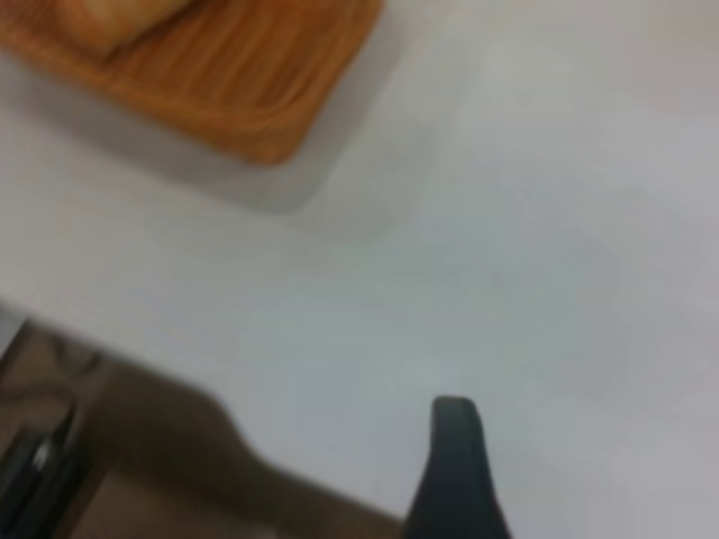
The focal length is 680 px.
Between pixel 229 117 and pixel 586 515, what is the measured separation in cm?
31.0

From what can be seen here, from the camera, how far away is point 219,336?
0.442 meters

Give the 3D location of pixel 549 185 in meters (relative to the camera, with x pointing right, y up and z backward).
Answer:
(0.140, 0.064, -0.491)

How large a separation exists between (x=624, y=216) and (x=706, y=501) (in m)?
0.191

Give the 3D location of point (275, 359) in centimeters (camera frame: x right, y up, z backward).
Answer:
(-5.0, -5.4, -43.6)

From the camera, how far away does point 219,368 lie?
43.3 cm

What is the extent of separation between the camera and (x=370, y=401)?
42.6cm

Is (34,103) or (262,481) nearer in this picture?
(34,103)

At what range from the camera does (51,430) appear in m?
1.277

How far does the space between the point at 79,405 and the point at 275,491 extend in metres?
0.406

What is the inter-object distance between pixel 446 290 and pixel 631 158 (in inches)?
6.87

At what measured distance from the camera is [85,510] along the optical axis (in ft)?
4.025

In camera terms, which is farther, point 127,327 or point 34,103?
point 34,103

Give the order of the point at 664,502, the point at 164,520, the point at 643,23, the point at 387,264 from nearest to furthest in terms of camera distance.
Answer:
the point at 664,502
the point at 387,264
the point at 643,23
the point at 164,520

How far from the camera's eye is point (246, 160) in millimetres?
466

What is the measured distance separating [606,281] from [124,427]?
1051mm

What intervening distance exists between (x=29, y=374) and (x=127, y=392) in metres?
0.193

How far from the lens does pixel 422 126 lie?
1.675 ft

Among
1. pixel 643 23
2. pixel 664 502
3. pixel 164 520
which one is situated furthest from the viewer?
pixel 164 520

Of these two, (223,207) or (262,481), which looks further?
(262,481)

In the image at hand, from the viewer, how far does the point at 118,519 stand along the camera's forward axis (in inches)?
48.04

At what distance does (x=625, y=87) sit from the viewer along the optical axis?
0.526 metres

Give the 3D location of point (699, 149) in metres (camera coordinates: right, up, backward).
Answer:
(0.252, 0.091, -0.504)
